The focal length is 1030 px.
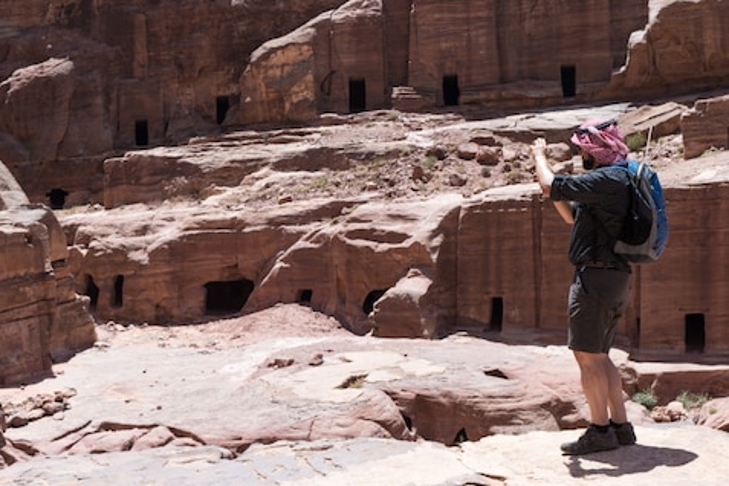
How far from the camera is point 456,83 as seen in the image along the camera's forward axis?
28837 millimetres

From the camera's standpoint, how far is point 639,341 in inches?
695

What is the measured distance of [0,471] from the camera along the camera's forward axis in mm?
7317

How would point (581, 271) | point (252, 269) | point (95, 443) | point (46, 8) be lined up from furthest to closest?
1. point (46, 8)
2. point (252, 269)
3. point (95, 443)
4. point (581, 271)

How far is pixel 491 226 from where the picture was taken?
762 inches

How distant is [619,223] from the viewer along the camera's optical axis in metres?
6.26

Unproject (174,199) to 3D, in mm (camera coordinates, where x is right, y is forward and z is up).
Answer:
(-4709, 25755, 1081)

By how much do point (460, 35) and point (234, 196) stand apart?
8.15 meters

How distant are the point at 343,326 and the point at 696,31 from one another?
11.7 meters

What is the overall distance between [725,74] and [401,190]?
9.18 meters

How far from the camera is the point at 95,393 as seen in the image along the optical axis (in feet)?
47.8

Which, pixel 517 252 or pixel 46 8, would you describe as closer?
pixel 517 252

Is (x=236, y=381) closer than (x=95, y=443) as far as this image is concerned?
No

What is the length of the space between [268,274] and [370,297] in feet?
7.56

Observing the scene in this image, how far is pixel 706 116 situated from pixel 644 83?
591 centimetres

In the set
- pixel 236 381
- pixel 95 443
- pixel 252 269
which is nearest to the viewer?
pixel 95 443

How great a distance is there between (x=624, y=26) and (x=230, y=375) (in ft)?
55.7

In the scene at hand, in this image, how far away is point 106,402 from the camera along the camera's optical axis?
13.6 metres

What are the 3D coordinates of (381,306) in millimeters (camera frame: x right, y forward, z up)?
(310, 19045, -1169)

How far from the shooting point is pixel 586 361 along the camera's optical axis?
641 cm

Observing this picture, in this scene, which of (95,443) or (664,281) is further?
(664,281)

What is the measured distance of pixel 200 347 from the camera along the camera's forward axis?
1935 centimetres

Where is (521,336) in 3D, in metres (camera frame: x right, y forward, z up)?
(2.84, 18.64, -1.70)
